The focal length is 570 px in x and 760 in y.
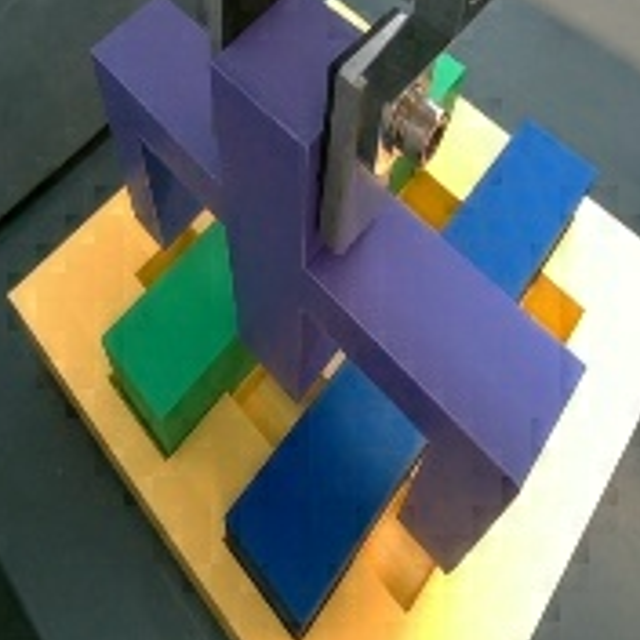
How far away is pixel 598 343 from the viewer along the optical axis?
0.873 feet

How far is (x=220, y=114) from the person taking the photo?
137 millimetres

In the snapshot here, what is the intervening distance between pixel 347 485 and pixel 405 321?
7.3cm

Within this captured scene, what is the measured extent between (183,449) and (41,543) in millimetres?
91

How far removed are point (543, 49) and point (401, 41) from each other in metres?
0.360

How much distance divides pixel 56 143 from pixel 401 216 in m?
0.263

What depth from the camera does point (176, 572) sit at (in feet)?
0.863

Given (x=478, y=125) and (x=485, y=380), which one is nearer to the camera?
(x=485, y=380)

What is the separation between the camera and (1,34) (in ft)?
1.010

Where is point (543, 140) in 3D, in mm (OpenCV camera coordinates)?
(104, -63, 274)

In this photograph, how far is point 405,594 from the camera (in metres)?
0.253

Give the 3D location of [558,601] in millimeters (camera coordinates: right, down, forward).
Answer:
(107, 96, 276)

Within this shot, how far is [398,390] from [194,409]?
0.341 ft

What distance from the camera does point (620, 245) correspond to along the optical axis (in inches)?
11.34

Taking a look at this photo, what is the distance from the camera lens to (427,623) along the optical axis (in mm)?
215

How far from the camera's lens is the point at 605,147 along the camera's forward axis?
0.389 m

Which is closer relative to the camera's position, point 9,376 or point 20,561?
point 20,561

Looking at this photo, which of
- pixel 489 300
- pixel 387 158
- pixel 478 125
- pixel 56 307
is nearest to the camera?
pixel 387 158

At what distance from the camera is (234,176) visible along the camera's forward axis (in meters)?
0.148

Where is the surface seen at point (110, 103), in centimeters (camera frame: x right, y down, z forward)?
(-7.1, -5.6, 18.6)

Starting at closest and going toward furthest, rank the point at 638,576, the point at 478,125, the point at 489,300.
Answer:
the point at 489,300, the point at 638,576, the point at 478,125

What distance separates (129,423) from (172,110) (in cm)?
10.9

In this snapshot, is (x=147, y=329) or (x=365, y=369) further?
(x=147, y=329)
